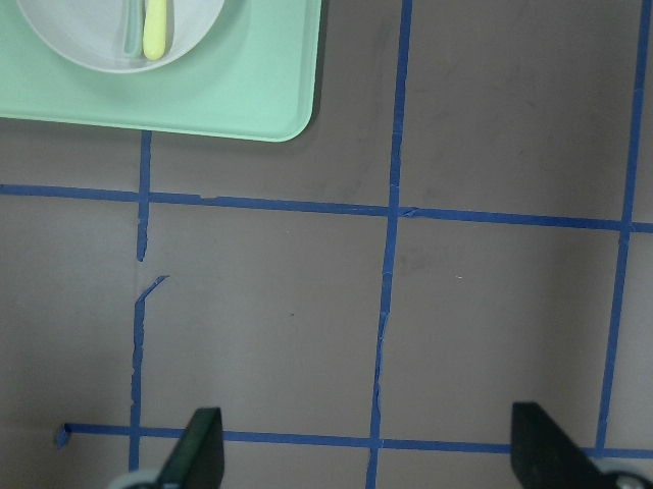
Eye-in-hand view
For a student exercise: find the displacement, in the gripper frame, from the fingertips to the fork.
left by 0.176 meters, up by 0.228 meters, forward by 0.305 meters
